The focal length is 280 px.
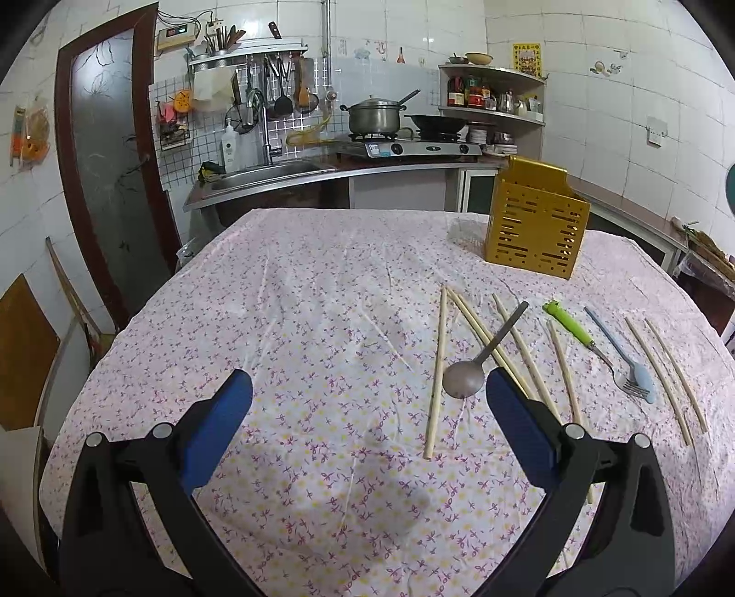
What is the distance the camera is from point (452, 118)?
48.98 inches

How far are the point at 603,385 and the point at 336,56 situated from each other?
68.81 inches

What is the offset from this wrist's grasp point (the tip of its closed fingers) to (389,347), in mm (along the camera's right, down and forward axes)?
(22, 18, 139)

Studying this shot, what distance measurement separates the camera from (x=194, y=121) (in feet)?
3.348

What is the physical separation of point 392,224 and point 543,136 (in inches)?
70.67

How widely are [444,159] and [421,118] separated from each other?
0.981ft

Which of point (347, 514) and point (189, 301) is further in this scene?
point (189, 301)

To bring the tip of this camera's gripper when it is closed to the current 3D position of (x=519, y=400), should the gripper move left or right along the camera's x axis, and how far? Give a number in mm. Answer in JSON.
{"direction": "right", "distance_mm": 51}

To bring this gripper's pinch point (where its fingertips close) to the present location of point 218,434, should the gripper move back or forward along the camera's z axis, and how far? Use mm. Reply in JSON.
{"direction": "back", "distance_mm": 56}

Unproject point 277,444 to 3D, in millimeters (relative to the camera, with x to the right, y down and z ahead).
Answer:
(-67, 114, 183)

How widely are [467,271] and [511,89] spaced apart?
6.425 ft

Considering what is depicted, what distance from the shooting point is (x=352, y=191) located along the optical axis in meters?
1.053

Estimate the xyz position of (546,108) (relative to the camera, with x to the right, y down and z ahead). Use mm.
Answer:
(1226, -1260, 1332)

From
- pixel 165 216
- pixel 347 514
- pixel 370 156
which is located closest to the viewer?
pixel 347 514

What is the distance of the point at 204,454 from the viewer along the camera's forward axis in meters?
0.064

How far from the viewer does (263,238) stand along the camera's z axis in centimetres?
47.7

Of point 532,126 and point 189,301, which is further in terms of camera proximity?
point 532,126

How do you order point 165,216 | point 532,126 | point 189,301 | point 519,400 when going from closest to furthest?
point 519,400 → point 189,301 → point 165,216 → point 532,126

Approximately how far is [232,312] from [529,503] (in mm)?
349

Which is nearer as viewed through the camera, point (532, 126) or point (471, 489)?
point (471, 489)

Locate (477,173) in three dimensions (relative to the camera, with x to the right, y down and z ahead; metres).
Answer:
(0.569, -0.619, 1.301)

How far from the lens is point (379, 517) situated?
5.51 inches

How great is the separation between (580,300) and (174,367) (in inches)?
20.28

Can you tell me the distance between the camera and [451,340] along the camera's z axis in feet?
0.908

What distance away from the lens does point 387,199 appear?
3.946 ft

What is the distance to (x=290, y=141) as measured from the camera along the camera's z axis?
4.177 ft

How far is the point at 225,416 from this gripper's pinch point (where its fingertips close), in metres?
0.069
